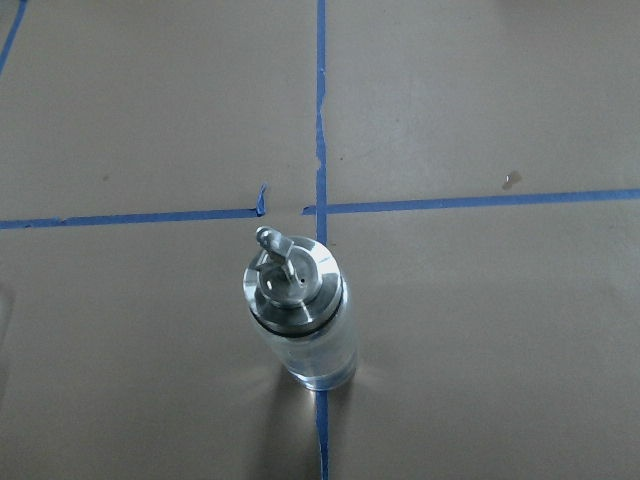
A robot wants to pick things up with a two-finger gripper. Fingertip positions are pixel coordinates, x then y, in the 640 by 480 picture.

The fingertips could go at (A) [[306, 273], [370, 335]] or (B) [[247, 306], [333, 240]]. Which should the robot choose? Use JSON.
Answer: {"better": "B", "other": "finger_hits_object"}

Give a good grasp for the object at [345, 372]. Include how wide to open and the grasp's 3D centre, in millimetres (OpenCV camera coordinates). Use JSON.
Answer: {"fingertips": [[234, 300], [326, 225]], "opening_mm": 59, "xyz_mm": [-19, 11, 229]}

